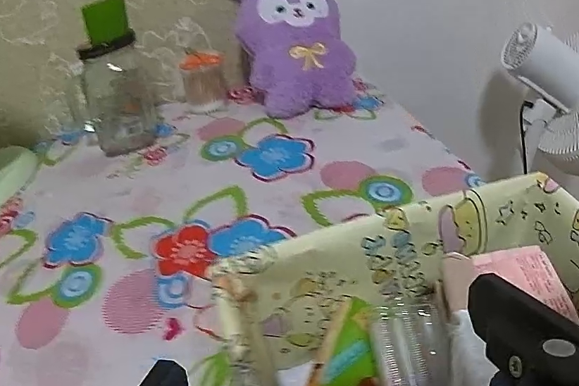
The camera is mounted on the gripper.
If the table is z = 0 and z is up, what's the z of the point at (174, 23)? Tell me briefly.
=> Its height is 11.6 centimetres.
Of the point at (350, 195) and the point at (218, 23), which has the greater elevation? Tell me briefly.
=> It's the point at (218, 23).
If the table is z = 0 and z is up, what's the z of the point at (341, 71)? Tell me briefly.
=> It's 4.5 centimetres up.
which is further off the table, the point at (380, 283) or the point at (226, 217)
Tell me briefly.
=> It's the point at (380, 283).
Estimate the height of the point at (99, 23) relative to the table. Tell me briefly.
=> Its height is 16.2 centimetres.
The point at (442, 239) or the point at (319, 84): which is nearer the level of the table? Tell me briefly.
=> It's the point at (319, 84).
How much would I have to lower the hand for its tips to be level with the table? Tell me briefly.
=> The tips are 11.2 centimetres up.
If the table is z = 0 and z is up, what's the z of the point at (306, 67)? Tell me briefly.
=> It's 5.9 centimetres up.
